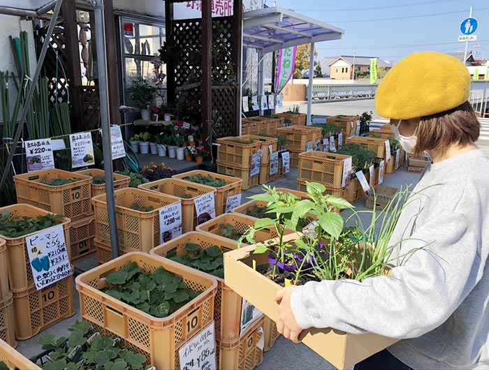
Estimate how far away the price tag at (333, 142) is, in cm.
812.9
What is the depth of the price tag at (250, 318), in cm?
208.6
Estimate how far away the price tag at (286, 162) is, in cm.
653.1
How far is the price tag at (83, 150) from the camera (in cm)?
390.8
